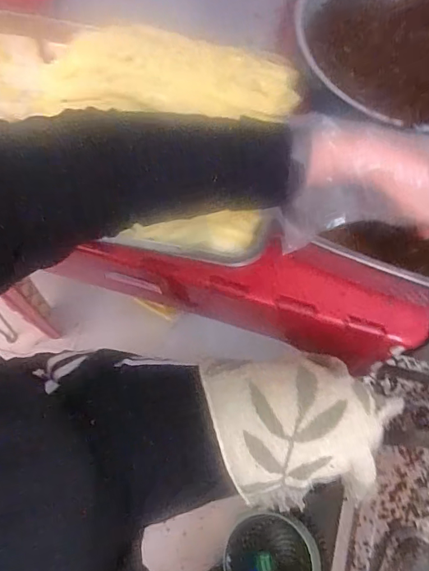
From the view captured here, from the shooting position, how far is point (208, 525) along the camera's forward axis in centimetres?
76.9

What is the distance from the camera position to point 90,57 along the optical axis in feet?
1.716

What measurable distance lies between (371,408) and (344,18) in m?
0.461

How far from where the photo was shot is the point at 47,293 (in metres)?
0.990

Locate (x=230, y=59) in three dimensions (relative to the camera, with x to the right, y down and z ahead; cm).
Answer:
(2.2, -24.3, 52.2)

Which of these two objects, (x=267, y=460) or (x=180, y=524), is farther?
(x=180, y=524)

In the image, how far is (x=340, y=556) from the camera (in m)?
0.519

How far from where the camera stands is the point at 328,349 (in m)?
0.512

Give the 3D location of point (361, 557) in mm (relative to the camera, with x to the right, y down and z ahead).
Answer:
(198, 367, 533)

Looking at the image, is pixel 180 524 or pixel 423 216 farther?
pixel 180 524

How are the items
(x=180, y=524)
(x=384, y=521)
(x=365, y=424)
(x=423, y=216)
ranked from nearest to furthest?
(x=423, y=216) → (x=365, y=424) → (x=384, y=521) → (x=180, y=524)

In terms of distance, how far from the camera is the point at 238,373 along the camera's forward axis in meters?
0.450

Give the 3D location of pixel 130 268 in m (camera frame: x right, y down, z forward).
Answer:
(-0.088, -0.012, 0.491)

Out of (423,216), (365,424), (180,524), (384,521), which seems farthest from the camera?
(180,524)

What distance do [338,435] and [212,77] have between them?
413 millimetres

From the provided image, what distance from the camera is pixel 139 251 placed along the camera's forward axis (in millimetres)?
455

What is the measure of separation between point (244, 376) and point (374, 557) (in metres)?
0.335

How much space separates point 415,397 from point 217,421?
344mm

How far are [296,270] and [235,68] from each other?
0.242 meters

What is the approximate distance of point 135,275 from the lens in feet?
1.651

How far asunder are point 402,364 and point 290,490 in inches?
10.74

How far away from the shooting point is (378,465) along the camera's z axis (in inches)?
22.66
